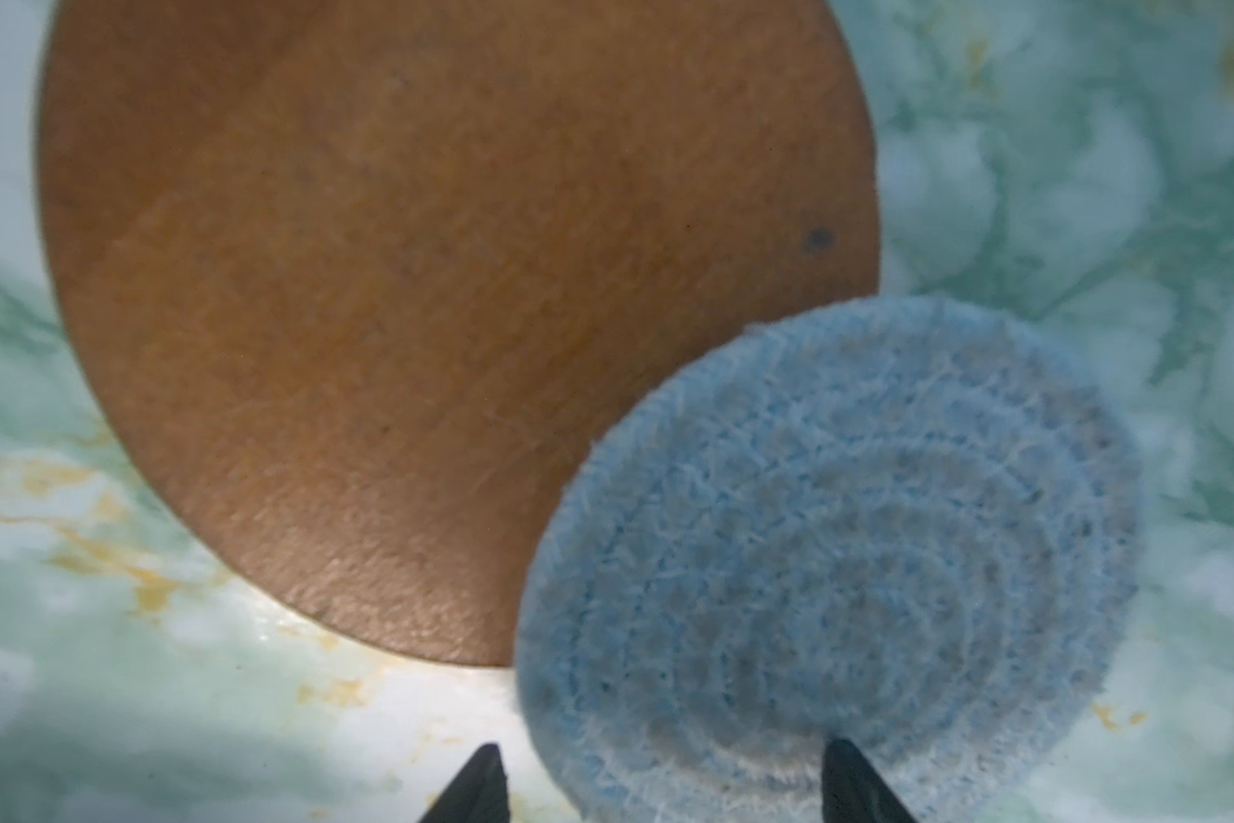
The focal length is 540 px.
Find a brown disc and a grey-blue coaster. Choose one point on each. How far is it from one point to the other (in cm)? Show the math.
Brown disc: pixel (410, 215), depth ≈ 7.3 cm
Grey-blue coaster: pixel (839, 546), depth ≈ 8.3 cm
Difference in the image plane ≈ 7.4 cm
Depth difference = 8.3 - 7.3 = 1.0 cm
Straight-line distance = √(difference in the image plane² + depth difference²) = √(7.4² + 1.0²) = 7.5 cm
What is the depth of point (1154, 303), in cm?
8.9
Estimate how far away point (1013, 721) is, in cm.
10.5
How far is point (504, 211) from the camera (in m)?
0.07
